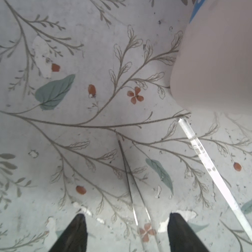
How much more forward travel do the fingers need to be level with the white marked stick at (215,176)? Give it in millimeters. 45
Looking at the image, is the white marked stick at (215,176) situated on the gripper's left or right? right
